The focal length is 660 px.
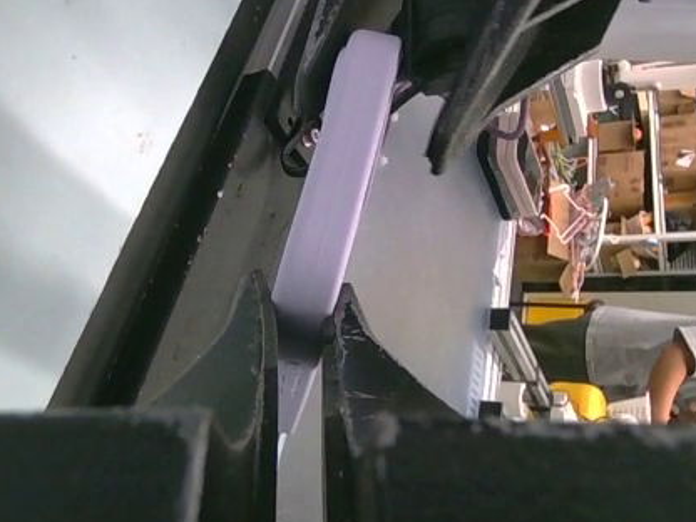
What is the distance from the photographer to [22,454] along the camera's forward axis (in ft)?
0.107

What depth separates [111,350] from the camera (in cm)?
29.4

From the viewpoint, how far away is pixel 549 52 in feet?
0.572

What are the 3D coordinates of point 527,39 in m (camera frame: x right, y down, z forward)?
(0.045, -0.055, 0.161)

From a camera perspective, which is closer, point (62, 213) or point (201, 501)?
point (201, 501)

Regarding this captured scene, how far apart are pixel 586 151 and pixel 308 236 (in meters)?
4.352

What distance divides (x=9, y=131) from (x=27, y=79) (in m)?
0.025

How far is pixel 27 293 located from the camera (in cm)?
25.3

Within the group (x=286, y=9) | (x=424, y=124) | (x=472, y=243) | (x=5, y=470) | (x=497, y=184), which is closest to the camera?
(x=5, y=470)

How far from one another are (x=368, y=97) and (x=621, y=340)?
6.927 feet

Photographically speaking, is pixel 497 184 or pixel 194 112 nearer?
pixel 194 112

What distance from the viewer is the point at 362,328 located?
0.112 m

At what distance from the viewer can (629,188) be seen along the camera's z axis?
425.0cm

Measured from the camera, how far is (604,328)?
83.25 inches

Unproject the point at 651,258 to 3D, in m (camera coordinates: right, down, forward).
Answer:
(1.912, -0.023, 4.235)

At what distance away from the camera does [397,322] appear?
0.576m

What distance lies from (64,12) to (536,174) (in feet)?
2.407

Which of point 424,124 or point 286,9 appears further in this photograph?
point 424,124

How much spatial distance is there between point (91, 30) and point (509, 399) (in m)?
0.722

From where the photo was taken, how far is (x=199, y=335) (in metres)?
0.342

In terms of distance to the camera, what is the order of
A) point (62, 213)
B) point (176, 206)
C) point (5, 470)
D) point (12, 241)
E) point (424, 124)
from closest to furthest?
point (5, 470) → point (12, 241) → point (62, 213) → point (176, 206) → point (424, 124)

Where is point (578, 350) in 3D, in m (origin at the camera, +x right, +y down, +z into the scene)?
(0.724, 0.279, 2.132)

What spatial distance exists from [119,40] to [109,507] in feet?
1.009
